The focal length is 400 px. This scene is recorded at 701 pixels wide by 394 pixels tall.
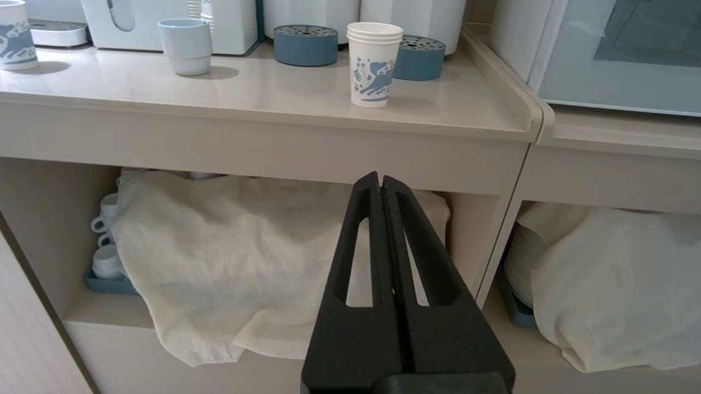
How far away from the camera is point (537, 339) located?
0.840 m

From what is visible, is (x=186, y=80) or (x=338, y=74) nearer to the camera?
(x=186, y=80)

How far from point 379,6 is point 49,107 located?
0.559 meters

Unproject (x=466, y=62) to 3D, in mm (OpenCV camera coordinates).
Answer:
(232, -270, 801)

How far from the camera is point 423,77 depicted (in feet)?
2.223

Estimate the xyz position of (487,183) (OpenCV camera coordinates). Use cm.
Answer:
(19.7, -1.9, 57.1)

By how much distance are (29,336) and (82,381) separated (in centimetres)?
16.8

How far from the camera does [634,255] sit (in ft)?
2.440

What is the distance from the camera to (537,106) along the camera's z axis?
1.689ft

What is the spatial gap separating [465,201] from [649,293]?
1.354 feet

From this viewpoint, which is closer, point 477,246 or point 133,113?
point 133,113

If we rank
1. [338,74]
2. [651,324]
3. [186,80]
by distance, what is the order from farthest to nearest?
1. [651,324]
2. [338,74]
3. [186,80]

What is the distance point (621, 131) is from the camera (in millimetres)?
547

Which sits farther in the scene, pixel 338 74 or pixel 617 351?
pixel 617 351

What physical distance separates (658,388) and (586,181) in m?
0.592

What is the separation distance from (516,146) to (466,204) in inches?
9.41

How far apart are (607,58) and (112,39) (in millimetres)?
805

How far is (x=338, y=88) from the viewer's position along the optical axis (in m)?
0.616

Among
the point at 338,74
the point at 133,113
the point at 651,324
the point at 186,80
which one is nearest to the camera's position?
the point at 133,113

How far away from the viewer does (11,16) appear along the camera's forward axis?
1.847 ft

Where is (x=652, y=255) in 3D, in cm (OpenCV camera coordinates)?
(56.8, 11.1, 74.2)

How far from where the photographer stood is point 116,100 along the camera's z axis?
52.0cm

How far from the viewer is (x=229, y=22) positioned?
0.705m
